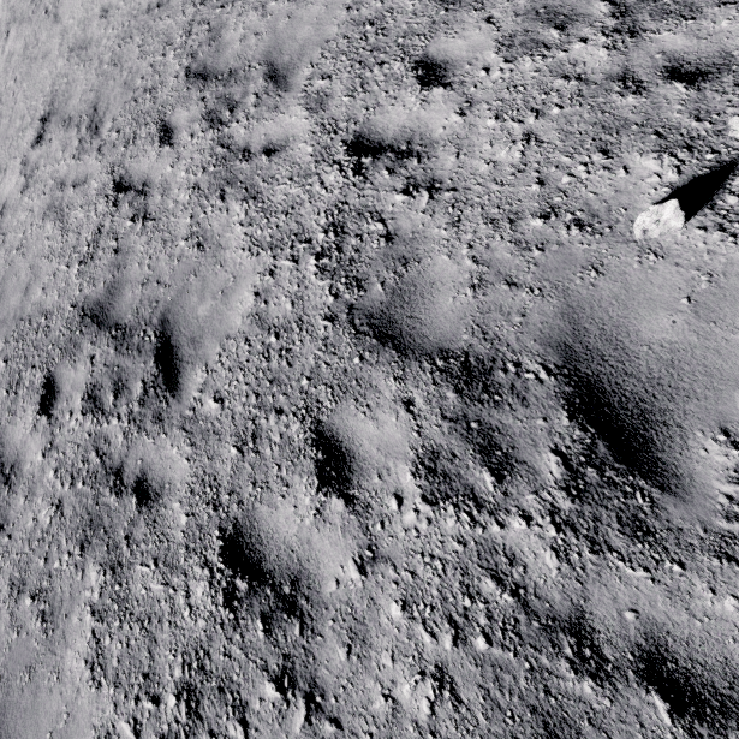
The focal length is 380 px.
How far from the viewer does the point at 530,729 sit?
2.02 meters

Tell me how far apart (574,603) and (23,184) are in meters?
10.5

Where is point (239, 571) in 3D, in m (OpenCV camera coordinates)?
(-1.02, 1.58, 3.00)

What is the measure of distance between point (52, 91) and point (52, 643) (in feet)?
34.4

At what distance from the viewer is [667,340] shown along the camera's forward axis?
96.0 inches

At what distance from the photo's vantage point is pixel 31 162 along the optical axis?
7.57m

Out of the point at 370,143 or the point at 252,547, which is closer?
the point at 252,547

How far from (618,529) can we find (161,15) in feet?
34.9

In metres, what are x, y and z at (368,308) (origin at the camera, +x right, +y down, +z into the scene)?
(-0.01, -0.54, 3.43)

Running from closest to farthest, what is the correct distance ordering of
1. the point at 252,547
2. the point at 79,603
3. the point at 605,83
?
the point at 252,547, the point at 605,83, the point at 79,603

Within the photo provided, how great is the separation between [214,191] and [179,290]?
1.41 metres

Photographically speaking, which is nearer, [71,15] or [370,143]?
[370,143]

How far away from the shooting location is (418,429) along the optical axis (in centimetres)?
285

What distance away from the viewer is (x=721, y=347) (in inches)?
91.2

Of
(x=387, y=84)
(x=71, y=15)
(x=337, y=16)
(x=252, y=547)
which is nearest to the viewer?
(x=252, y=547)

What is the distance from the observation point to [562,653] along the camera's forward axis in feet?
6.82

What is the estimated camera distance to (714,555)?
1.99m

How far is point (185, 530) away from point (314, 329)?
2.09 metres

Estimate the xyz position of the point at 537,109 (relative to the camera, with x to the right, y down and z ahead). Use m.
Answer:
(1.49, -2.30, 3.43)

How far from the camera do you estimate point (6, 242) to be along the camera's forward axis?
22.6 ft

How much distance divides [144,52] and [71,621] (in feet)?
29.4

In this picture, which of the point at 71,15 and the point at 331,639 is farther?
the point at 71,15

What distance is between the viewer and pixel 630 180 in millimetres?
2907
